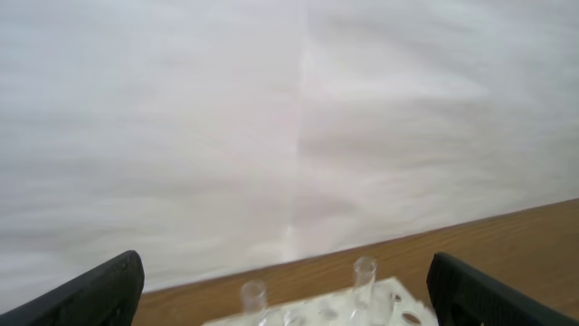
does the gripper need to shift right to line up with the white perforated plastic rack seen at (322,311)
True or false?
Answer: True.
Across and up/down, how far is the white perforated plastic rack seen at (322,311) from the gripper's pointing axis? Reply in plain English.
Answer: To line the gripper up with the white perforated plastic rack seen at (322,311) in its own frame, it should move 3.5 cm right and 23.0 cm down.
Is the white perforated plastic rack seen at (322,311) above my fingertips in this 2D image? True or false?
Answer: False.
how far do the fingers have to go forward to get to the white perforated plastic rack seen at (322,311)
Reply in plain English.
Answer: The approach depth from the fingertips to the white perforated plastic rack seen at (322,311) is about 15.8 cm.
